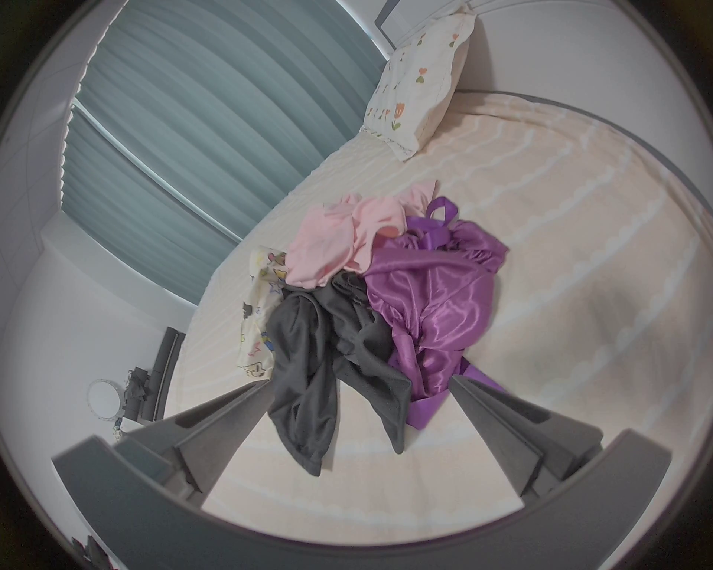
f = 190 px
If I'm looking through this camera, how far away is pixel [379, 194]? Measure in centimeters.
39.2 centimeters
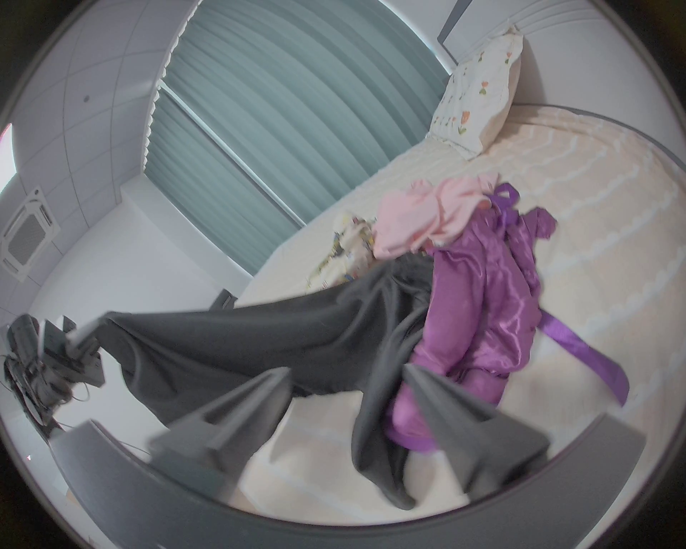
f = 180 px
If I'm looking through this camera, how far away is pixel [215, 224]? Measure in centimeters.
224.7 centimeters
